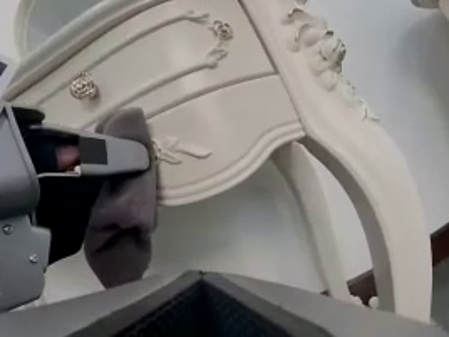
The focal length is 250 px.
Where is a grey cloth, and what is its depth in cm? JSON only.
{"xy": [123, 217], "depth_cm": 17.9}
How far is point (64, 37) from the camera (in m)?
0.270
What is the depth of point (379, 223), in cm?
21.7
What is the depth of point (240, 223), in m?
0.660
